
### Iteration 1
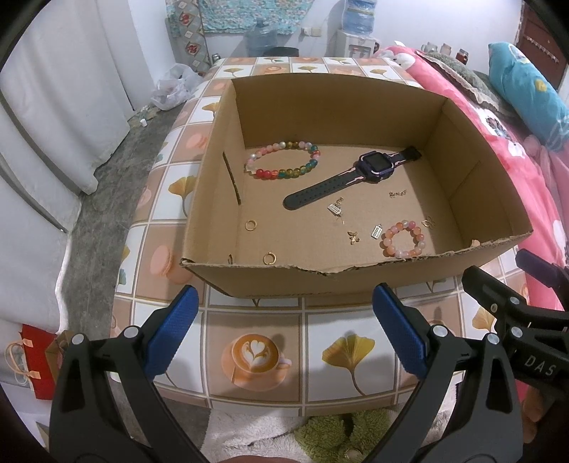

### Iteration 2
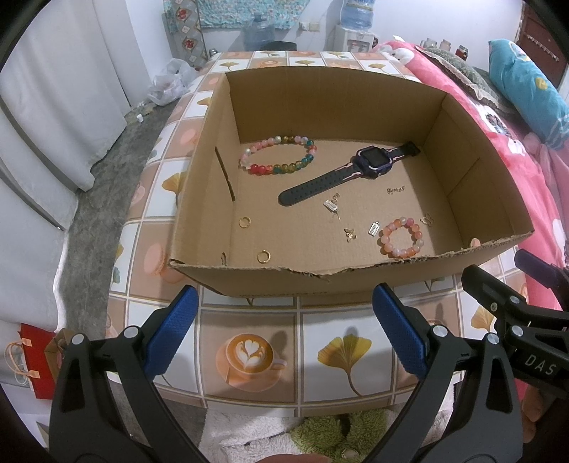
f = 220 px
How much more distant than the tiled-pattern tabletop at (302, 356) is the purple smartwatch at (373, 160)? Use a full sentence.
Seen from the camera, the purple smartwatch at (373, 160) lies further off than the tiled-pattern tabletop at (302, 356) by about 8.0 cm.
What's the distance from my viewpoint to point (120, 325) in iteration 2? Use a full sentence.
The range from the camera to point (120, 325) in iteration 2 is 18.2 cm.
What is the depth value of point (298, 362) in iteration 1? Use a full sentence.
Relative to the camera, point (298, 362) in iteration 1 sits at a depth of 17.7 cm.
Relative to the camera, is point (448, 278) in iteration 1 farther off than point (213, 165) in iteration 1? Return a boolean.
True
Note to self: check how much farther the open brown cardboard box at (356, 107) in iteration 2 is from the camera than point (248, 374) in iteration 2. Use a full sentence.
Behind point (248, 374) in iteration 2, at a greater camera distance, sits the open brown cardboard box at (356, 107) in iteration 2, by 7.6 cm.
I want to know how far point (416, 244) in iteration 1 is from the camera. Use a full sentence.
The camera is separated from point (416, 244) in iteration 1 by 22.6 cm.
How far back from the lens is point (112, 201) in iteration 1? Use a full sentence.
The estimated depth of point (112, 201) in iteration 1 from the camera is 88.1 cm.
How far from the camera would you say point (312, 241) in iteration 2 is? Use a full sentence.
The camera sees point (312, 241) in iteration 2 at a depth of 22.5 cm.
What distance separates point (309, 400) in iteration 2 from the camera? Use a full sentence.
Relative to the camera, point (309, 400) in iteration 2 sits at a depth of 15.8 cm.
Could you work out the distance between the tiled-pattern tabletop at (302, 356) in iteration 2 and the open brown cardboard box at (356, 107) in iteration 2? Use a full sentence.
In the real scene, the tiled-pattern tabletop at (302, 356) in iteration 2 and the open brown cardboard box at (356, 107) in iteration 2 are separated by 29.4 cm, point to point.
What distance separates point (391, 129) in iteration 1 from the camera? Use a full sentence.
Along the camera's viewing axis, point (391, 129) in iteration 1 is 27.1 cm out.
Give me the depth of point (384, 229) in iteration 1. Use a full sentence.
The estimated depth of point (384, 229) in iteration 1 from the camera is 23.6 cm.
